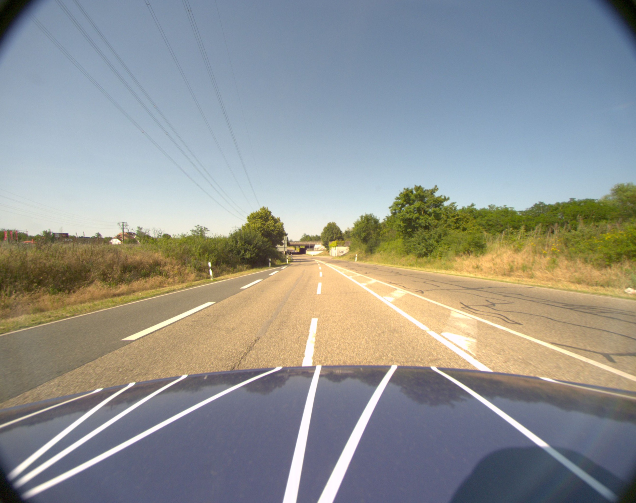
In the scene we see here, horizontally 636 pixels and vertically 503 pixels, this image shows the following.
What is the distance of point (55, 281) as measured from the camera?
889 centimetres

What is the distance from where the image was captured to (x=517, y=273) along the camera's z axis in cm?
1202

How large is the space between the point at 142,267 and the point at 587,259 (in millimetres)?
22162

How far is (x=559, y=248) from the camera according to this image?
11.8 meters

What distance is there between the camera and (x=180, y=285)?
1301 cm

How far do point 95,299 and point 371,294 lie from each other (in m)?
10.8

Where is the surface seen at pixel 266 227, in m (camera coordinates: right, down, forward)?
(-7.55, -3.84, 32.16)

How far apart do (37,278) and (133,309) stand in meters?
4.86

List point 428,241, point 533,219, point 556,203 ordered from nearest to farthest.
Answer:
point 428,241, point 556,203, point 533,219

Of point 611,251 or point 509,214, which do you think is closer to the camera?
point 611,251

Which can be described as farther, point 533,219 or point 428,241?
point 533,219

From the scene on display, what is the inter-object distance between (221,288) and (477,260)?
1636cm

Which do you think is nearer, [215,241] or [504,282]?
[504,282]

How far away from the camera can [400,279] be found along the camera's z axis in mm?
12615

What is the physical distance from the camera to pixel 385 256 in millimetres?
31376

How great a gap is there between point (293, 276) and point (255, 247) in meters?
10.1

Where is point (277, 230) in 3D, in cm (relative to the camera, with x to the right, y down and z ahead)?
(-628, -347, 3348)

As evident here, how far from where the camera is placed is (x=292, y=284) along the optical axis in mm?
11606

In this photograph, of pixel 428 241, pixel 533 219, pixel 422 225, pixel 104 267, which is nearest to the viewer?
pixel 104 267

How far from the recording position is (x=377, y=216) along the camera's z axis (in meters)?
40.6

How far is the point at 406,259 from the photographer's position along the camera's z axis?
24374mm

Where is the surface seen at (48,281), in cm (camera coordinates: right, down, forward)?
(-1050, 105, 866)

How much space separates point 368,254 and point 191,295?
32450 millimetres
